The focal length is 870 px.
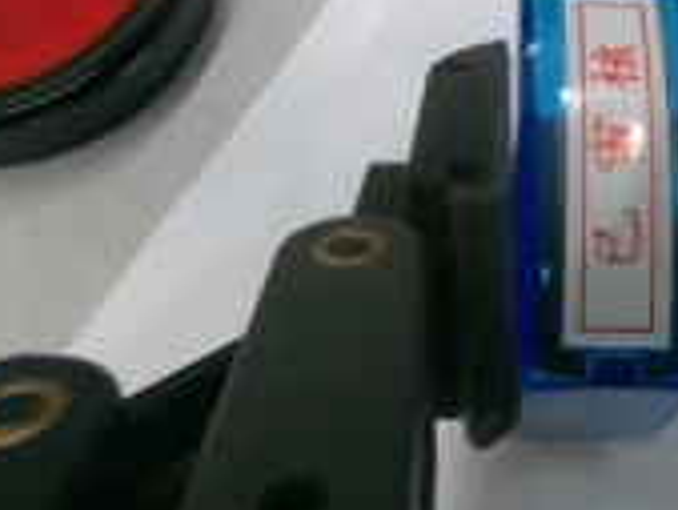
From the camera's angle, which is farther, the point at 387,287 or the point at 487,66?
the point at 487,66

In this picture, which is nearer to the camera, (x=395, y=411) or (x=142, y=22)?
(x=395, y=411)

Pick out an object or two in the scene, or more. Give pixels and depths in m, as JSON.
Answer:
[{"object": "blue stamp", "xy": [611, 214], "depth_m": 0.082}]

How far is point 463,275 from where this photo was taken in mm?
83

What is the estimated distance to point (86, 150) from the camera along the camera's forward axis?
15.1 centimetres

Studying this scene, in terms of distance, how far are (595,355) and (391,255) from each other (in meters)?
0.026

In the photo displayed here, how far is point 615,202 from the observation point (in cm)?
8.1

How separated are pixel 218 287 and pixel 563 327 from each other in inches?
2.64

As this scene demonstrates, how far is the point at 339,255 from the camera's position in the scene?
8.2cm

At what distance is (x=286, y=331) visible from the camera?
0.070 metres

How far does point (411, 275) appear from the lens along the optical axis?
0.076m

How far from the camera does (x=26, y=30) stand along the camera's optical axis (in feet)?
0.475

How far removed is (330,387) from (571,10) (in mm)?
47

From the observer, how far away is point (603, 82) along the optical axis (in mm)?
81

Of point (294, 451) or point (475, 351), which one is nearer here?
point (294, 451)

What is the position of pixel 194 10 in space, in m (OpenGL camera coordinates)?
(-0.023, 0.040, -0.149)

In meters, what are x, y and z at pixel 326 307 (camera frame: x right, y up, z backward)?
(-0.001, -0.004, -0.073)

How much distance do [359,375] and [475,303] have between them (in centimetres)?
2.2
